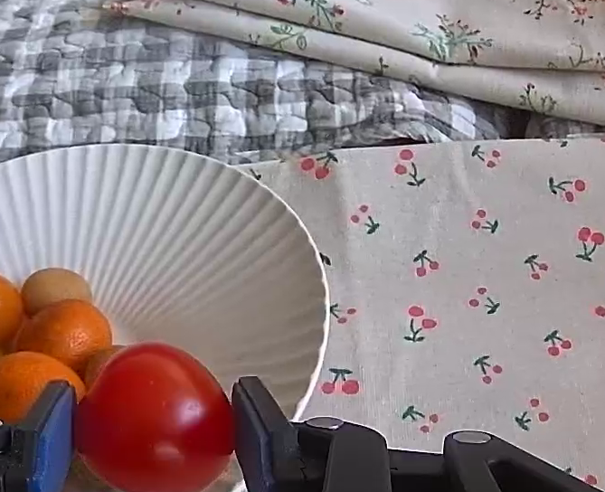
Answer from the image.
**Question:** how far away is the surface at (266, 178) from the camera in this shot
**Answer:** 31.5 cm

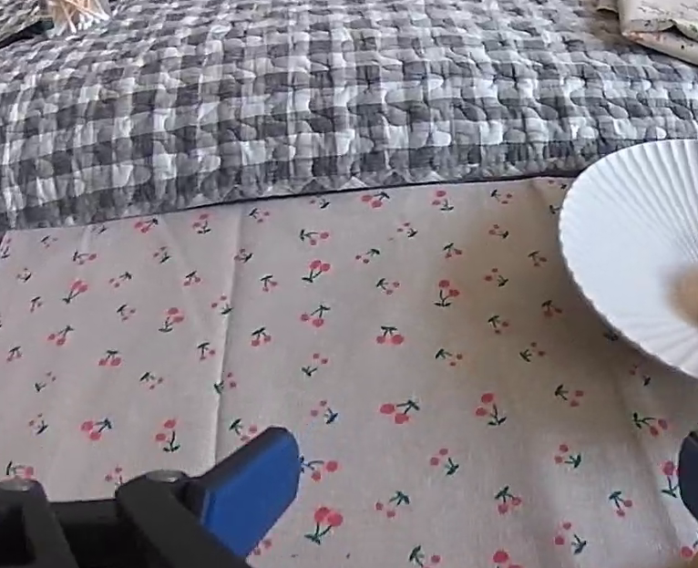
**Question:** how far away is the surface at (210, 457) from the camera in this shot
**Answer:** 30.4 cm

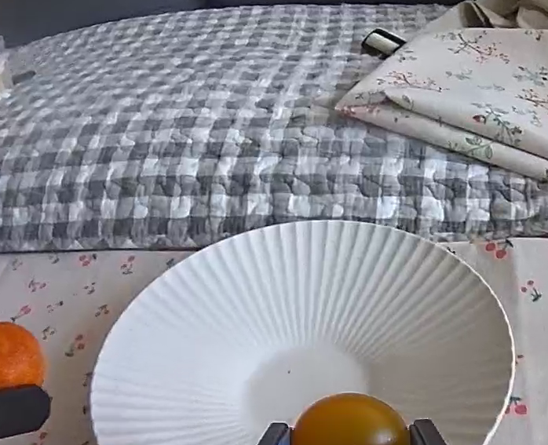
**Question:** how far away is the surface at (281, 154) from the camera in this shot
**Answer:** 43.8 cm

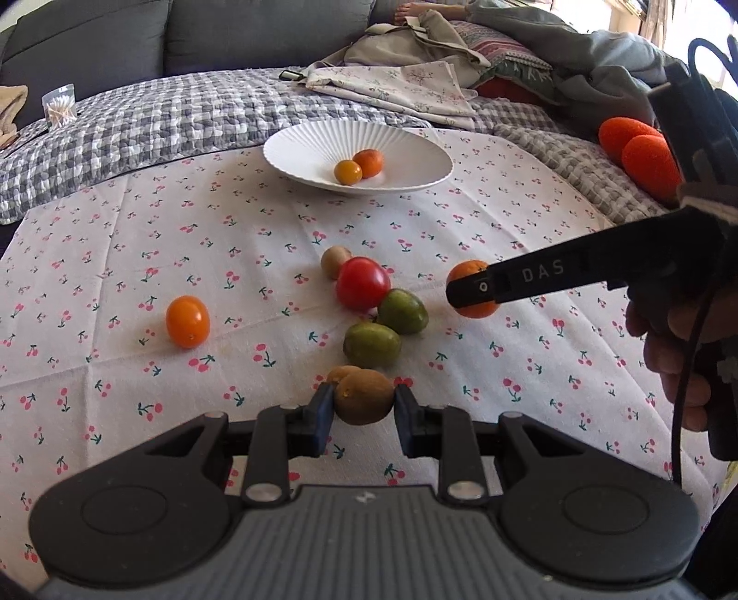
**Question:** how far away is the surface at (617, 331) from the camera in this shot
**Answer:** 25.9 cm

